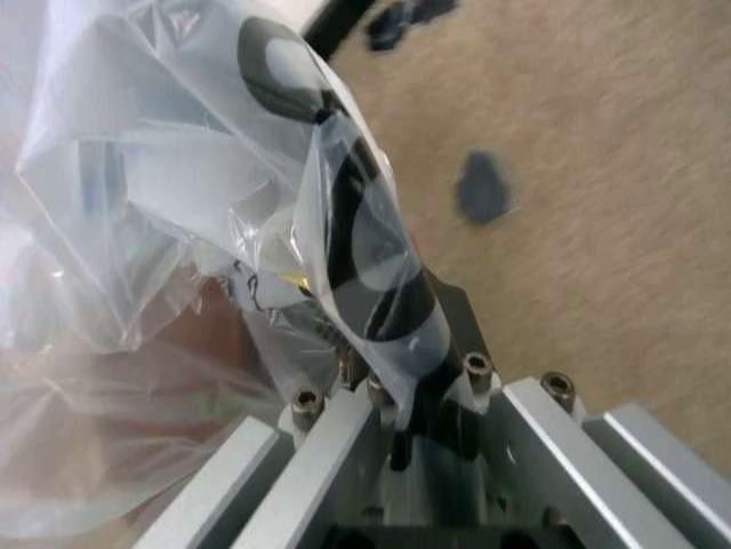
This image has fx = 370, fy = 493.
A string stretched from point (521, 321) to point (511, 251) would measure 52 mm.
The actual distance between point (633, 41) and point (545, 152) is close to 96 mm.
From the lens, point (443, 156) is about 402 mm away.
